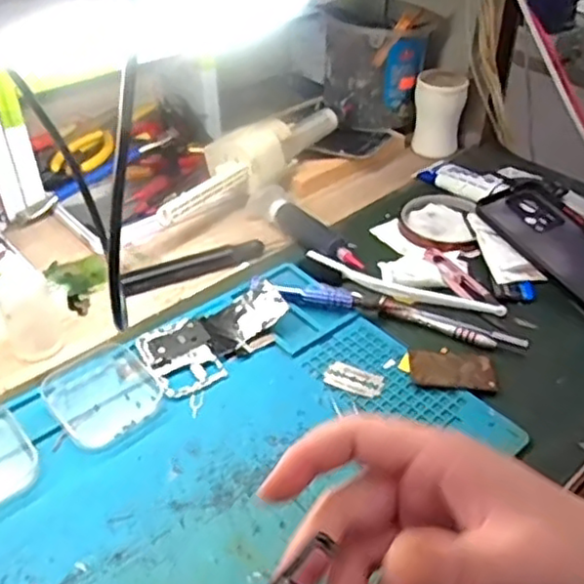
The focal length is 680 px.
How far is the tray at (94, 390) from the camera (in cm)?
45.2
